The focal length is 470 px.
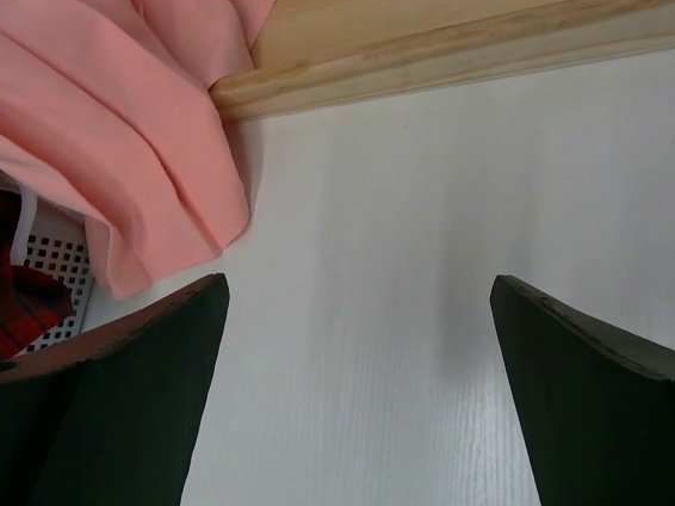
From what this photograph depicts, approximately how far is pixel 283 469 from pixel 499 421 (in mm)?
171

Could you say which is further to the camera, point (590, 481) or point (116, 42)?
point (116, 42)

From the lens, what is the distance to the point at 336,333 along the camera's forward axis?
1.167 ft

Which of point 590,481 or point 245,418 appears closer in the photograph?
point 590,481

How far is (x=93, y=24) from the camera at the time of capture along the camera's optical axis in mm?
328

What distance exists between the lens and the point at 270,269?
1.280 ft

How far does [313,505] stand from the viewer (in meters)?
0.35

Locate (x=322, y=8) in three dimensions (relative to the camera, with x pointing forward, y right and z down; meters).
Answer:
(0.415, -0.015, -0.229)

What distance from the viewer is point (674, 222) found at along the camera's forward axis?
0.898 feet

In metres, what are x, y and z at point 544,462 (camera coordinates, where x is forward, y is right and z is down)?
(0.111, 0.050, 0.051)

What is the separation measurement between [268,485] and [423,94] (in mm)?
328

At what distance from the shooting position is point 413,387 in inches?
12.78

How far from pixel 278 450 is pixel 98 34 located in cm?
34.0

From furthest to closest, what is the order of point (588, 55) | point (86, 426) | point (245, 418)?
point (245, 418) → point (588, 55) → point (86, 426)

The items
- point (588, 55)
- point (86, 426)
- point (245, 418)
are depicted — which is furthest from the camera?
point (245, 418)

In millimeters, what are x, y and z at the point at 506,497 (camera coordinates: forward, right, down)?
(291, 107, 155)

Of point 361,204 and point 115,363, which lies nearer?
point 115,363

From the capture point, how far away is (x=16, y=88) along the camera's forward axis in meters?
0.31

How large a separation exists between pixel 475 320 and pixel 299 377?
0.471ft

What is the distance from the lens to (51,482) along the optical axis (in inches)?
2.89

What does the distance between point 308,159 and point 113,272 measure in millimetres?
193

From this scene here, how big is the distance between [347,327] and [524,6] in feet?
0.93

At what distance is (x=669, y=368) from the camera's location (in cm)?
7.3
